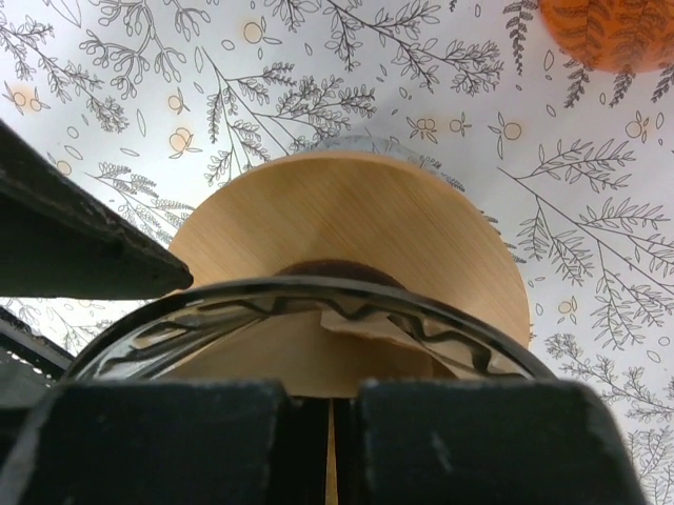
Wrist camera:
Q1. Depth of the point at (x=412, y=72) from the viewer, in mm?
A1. 196 millimeters.

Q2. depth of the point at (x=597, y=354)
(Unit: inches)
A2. 9.7 inches.

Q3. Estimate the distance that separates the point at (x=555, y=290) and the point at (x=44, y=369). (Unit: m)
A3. 0.353 meters.

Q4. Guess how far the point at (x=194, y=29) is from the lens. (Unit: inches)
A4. 7.8 inches.

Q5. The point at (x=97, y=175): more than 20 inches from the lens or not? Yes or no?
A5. No.

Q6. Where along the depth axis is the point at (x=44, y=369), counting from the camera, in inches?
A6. 11.9 inches.

